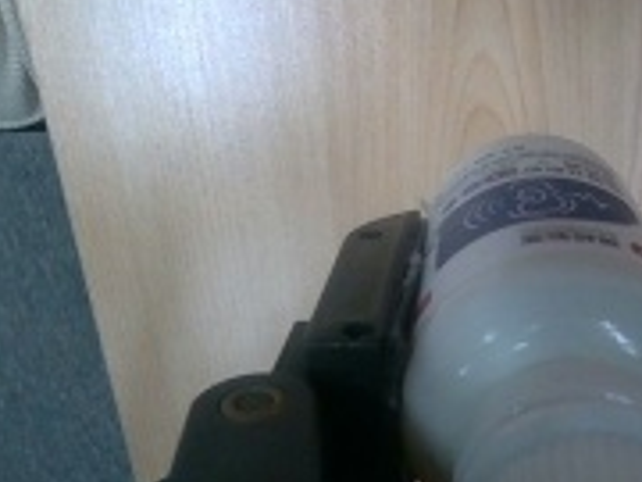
**Question:** How far off is pixel (618, 290) from whoever took this picture (inches)?
**Answer:** 2.8

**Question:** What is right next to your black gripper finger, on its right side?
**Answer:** A white bottle with a label

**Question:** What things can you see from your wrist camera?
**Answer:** A white bottle, a black gripper finger, a wooden tabletop and a blue-grey floor

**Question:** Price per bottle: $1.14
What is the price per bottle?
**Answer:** $1.14

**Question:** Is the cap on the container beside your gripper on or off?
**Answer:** The cap appears to be on.

